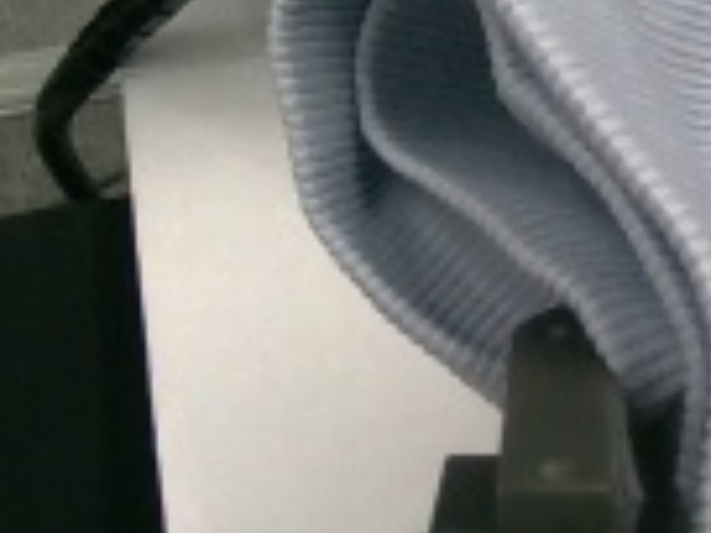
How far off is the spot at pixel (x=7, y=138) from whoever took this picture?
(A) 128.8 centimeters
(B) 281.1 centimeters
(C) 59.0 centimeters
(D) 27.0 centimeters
A
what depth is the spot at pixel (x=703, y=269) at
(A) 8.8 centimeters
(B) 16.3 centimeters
A
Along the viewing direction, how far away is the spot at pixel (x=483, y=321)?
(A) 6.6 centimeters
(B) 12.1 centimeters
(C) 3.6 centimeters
B
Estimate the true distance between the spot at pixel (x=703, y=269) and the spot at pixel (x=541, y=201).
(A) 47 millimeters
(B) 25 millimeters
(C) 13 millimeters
B
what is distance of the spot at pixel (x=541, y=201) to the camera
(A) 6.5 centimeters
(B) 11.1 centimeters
B
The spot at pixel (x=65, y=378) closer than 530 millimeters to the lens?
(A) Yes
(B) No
A
